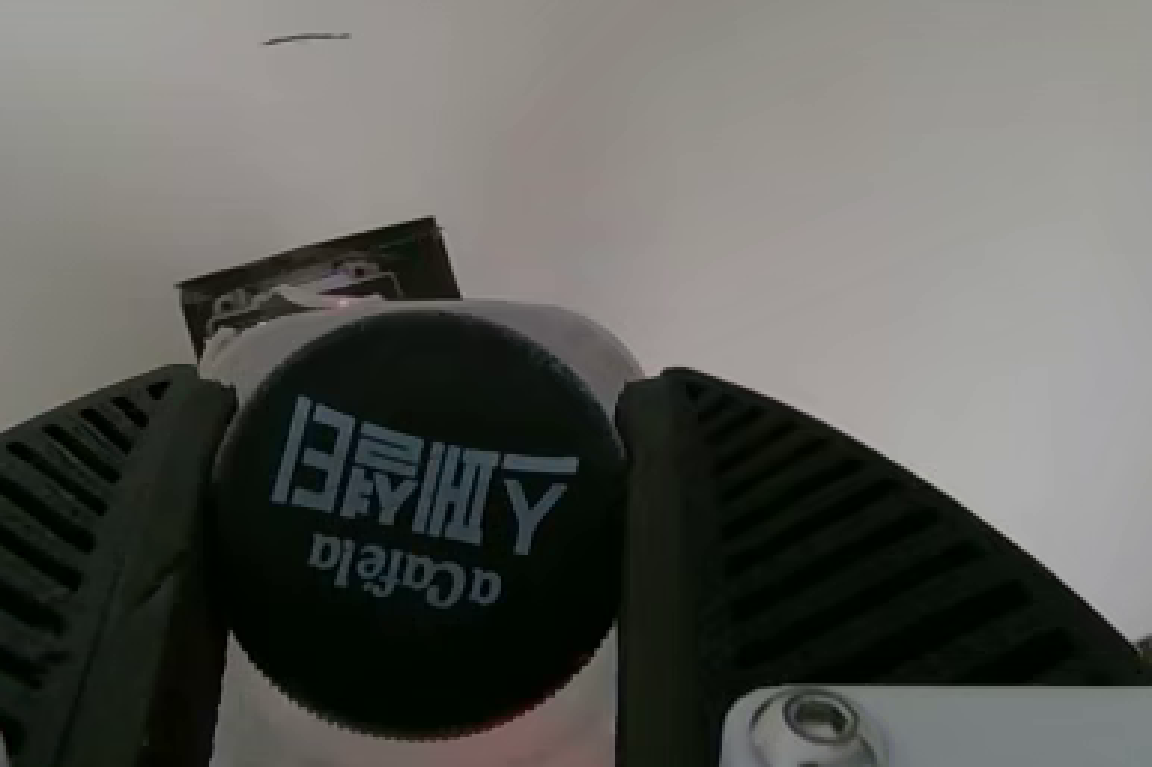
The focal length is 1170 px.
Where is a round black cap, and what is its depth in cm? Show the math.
Position in the image: (419, 473)
Endpoints: (419, 311), (419, 735)
Size in pixels = 735 - 311 = 424 px
Real size ≈ 3.9 cm
Depth = focal length * real size / size in pixels = 1170 * 3.9 / 424 = 10.8 cm
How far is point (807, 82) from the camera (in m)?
0.352
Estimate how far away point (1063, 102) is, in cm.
37.2
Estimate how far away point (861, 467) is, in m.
0.104
